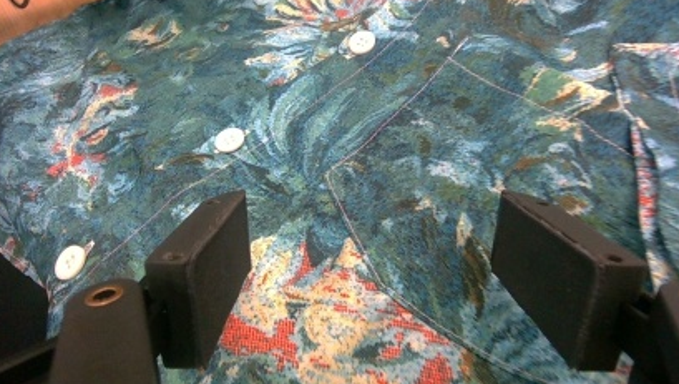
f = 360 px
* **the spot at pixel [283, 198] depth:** 0.130 m
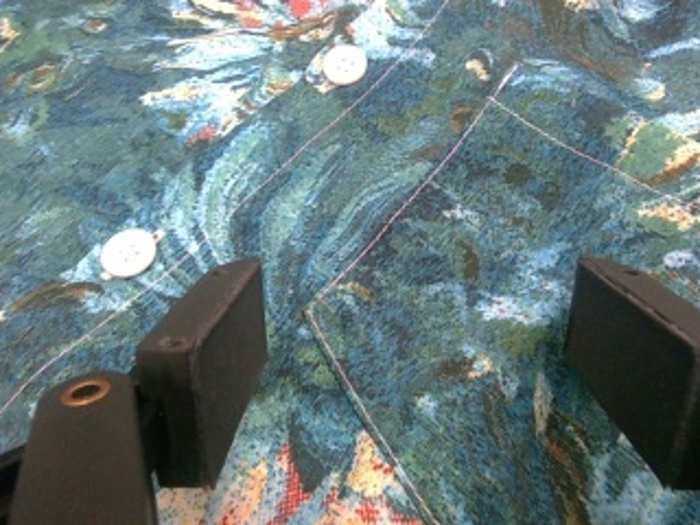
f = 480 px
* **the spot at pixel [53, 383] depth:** 0.100 m
